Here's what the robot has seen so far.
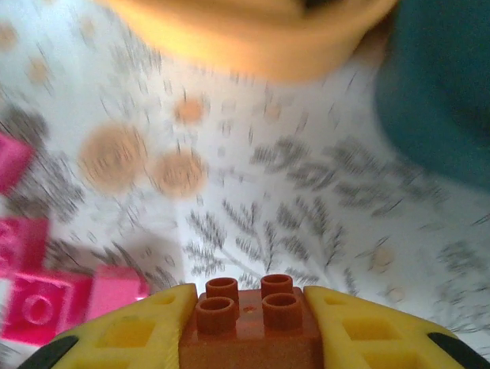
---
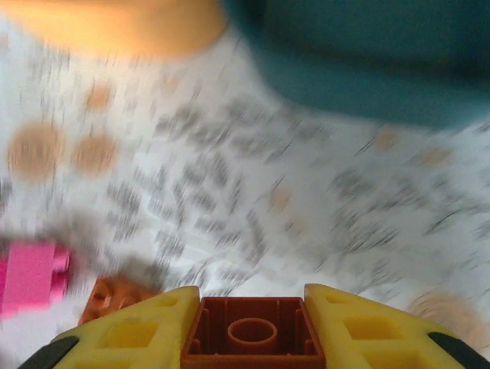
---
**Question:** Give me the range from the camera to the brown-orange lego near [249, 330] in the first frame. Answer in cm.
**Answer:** 7.1

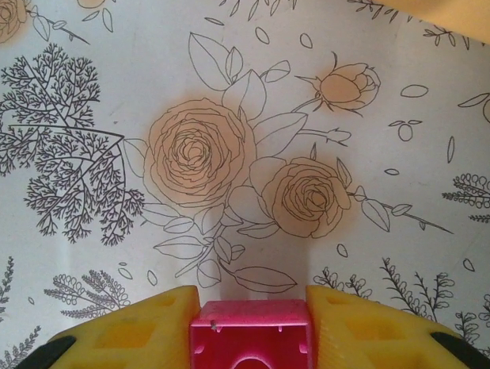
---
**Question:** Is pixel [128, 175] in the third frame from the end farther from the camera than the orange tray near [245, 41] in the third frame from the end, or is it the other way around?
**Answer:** pixel [128, 175] in the third frame from the end

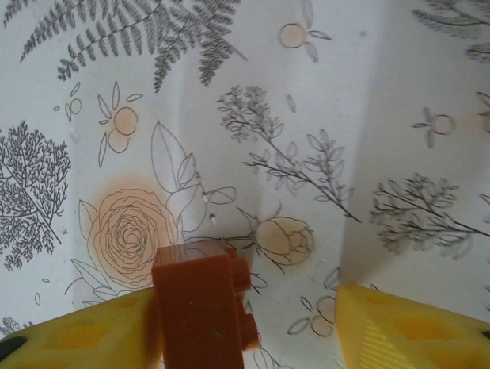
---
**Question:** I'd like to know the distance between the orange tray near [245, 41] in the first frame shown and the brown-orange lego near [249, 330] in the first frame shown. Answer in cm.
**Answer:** 10.4

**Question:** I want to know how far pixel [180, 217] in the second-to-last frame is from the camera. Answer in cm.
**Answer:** 10.9

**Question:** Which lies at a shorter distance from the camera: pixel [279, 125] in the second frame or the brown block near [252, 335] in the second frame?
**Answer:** brown block near [252, 335] in the second frame

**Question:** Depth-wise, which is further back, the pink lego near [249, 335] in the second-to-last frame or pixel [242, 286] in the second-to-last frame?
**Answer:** pixel [242, 286] in the second-to-last frame

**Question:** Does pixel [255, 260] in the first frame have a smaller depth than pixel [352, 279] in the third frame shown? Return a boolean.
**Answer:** False

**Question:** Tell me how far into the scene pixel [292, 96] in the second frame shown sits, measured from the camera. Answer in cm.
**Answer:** 15.7

